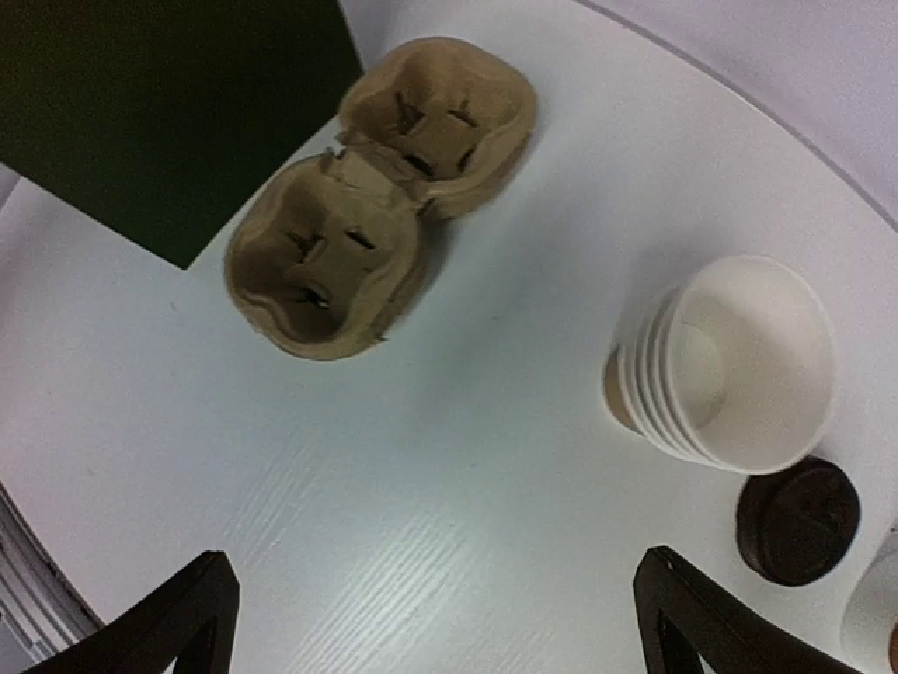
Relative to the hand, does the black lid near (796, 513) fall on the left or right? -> Right.
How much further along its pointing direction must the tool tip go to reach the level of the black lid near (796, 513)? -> 4.0 in.
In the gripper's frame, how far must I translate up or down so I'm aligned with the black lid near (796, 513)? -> 4.7 in down.
